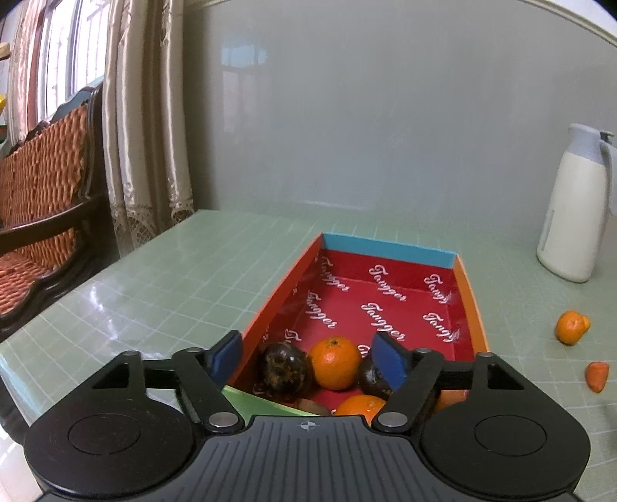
Give the 3D distance separating the glossy red-lined cardboard box at (390, 305) and the spot at (331, 294). Report lengths in centimeters. Tell me briefly.
Roughly 6.8 cm in a straight line.
Say whether the glossy red-lined cardboard box at (390, 305) sits closer to the lens than the spot at (169, 182) does.
Yes
Camera distance of the spot at (509, 385)? Report lengths in centimeters. Tell me briefly.
Looks like 7.1 cm.
I'm trying to tell which is farther from the camera, the spot at (366, 49) or the spot at (457, 233). Tell me briefly.
The spot at (457, 233) is further away.
Compute the depth of the spot at (331, 294) in camera coordinates. Report lengths in centimeters. Tell me briefly.
Approximately 32.9 cm.
Tell me how far into the scene the spot at (331, 65) sits, measured from the camera. Report lengths in centimeters. Tell me briefly.
45.2 cm or so.
Looking at this photo, what's the depth of the spot at (482, 264)? Report lengths in centimeters. Tell me briefly.
Around 40.3 cm.
